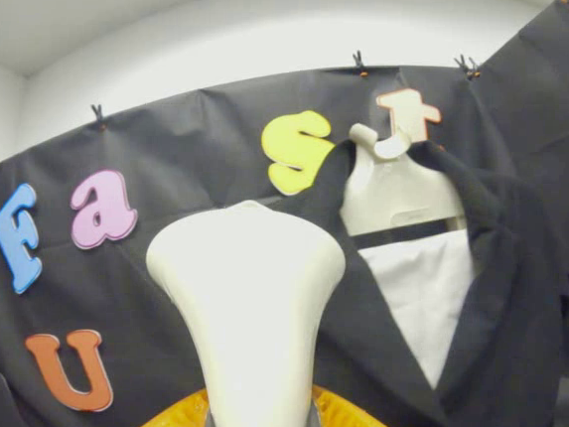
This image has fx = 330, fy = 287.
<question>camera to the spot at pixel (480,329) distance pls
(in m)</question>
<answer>0.228 meters</answer>
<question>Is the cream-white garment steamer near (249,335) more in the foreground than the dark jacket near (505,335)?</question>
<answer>Yes</answer>
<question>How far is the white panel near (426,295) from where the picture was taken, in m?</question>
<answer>0.256 meters</answer>
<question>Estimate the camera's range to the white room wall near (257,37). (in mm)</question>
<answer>884 millimeters</answer>
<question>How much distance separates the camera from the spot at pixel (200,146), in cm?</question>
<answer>74.9 centimeters</answer>
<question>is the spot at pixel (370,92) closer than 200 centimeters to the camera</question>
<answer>Yes</answer>
